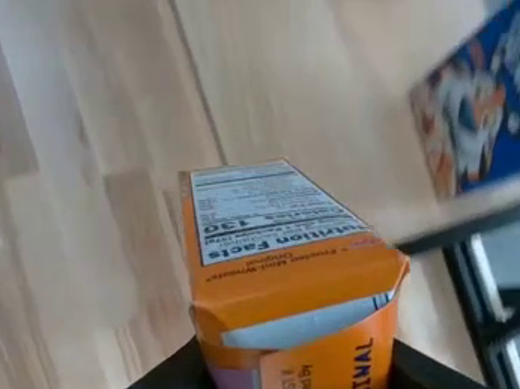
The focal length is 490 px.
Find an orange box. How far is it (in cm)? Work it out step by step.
Location: (296, 274)
Edges: (207, 357), (391, 344)
Span in the image = √((391 - 207)² + (357 - 344)²) = 184 px
True span ≈ 3.1 cm
Distance = focal length · true span / span in the image = 490 · 3.1 / 184 = 8.3 cm
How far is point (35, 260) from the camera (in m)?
0.387
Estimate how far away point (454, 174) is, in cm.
27.3
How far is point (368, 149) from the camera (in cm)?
29.0
